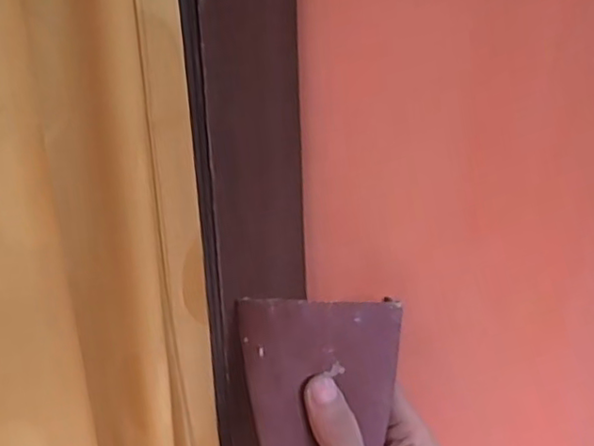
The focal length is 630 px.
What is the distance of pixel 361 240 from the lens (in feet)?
1.20

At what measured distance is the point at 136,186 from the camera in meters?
0.27

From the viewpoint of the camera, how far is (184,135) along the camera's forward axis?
309 millimetres

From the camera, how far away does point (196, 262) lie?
1.068ft

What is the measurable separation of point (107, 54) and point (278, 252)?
0.493 ft

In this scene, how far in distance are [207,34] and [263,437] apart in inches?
8.00

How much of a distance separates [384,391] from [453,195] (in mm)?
113

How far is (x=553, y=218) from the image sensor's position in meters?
0.31

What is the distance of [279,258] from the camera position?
360 mm

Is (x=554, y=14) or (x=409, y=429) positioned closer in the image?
(x=554, y=14)

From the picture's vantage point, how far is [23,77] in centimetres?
22.9

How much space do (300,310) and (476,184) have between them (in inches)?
4.49

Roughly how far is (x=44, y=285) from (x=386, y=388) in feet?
0.61

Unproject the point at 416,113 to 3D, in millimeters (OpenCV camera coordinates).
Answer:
(64, -58, 338)

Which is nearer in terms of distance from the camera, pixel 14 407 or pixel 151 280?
pixel 14 407

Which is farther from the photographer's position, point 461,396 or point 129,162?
point 461,396

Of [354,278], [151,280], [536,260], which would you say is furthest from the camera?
[354,278]

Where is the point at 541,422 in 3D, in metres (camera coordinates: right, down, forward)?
(0.132, 0.108, 0.334)

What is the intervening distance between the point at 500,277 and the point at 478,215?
0.04 m

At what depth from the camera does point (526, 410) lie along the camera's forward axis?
0.34 m

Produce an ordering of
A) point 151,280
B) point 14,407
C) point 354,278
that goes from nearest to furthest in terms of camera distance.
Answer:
point 14,407 < point 151,280 < point 354,278

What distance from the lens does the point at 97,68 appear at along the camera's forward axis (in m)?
0.26

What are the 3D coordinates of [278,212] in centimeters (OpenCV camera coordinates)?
(-1.0, -0.6, 35.2)
